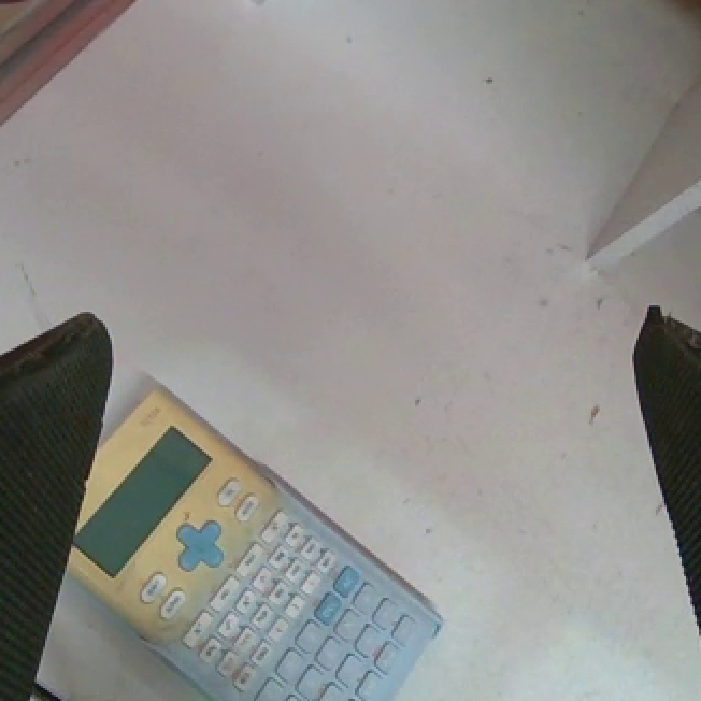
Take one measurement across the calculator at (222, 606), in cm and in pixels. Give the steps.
True size ≈ 8.0 cm
Edges: (173, 666), (307, 504)
Size in pixels = √((307 - 173)² + (666 - 504)²) = 210 px
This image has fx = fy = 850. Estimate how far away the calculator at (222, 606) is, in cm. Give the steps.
Distance from the camera = focal length · true size / size in pixels = 850 · 8.0 / 210 = 32.4 cm
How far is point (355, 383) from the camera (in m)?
0.41
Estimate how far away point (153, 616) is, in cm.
32.8
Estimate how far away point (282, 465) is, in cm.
38.0
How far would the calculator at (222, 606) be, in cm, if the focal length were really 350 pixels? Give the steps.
Distance from the camera = focal length · true size / size in pixels = 350 · 8.0 / 210 = 13.3 cm
